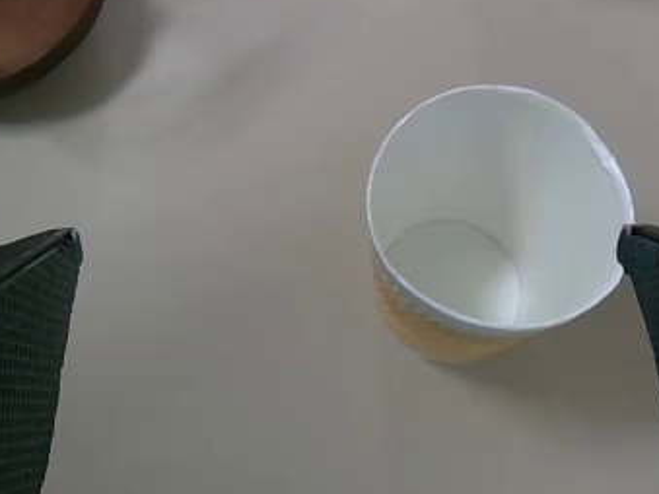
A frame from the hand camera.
the depth at the spot at pixel (381, 417)? Measure in centimetres. Digits only.

28.4

What distance is the spot at pixel (459, 39) from the camera at? Measure in centimetres. Digits only.

33.8

Compute the depth of the spot at pixel (173, 16) in camera coordinates. Measure in centimetres. Digits only.

33.2

Camera-to-spot at pixel (32, 436) range? Measure in centimetres. Digits only.

8.2

Let me know the depth of the spot at pixel (451, 72). Measure in centimetres. Digits only.

33.2

The spot at pixel (463, 339) from the spot at pixel (451, 72), distance? Measure in centimetres. Digits only.

14.1

Tell me whether the spot at pixel (479, 475) is closer to the camera than the spot at pixel (463, 339). Reply YES or NO.

NO.

Straight-line distance, the spot at pixel (173, 16) to the spot at pixel (32, 436)? Measure in centimetres. Digits only.

28.1

